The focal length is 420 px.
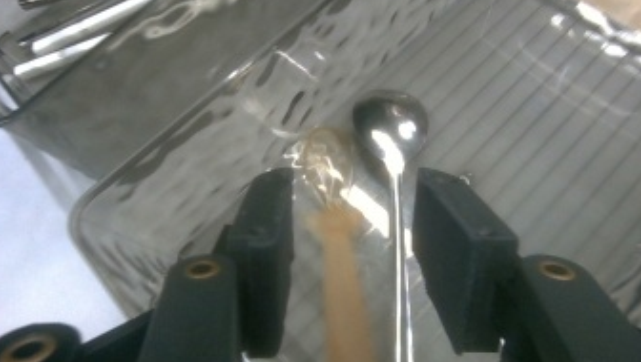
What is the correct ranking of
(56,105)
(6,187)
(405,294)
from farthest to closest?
(6,187) → (405,294) → (56,105)

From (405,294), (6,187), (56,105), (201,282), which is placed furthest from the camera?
(6,187)

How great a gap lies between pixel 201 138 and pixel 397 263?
102mm

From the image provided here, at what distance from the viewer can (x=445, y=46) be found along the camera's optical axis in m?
0.23

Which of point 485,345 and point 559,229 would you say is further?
point 559,229

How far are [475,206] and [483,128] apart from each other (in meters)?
0.14

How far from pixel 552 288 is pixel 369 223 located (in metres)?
0.13

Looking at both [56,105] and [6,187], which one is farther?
[6,187]

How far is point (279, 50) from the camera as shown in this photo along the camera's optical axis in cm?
15.4

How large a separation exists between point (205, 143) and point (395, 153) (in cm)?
9.2

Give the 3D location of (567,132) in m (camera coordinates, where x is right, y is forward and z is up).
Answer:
(0.121, 0.203, 0.024)

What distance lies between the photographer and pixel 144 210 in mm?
160

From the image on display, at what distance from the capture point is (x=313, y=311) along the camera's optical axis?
0.610 ft

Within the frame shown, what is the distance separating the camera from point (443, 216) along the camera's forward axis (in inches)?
3.32

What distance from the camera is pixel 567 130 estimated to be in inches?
8.03

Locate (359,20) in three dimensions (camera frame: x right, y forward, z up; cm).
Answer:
(1.7, 18.0, 7.1)

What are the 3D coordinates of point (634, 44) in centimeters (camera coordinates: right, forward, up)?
(16.5, 21.6, 7.2)

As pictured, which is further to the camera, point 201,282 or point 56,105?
point 56,105

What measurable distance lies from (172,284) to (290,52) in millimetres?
117

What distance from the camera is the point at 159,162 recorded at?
14.8 centimetres

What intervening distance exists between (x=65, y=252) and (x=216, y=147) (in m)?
0.11

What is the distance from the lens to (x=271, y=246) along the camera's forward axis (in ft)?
0.24

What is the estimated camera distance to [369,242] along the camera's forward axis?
0.632 ft
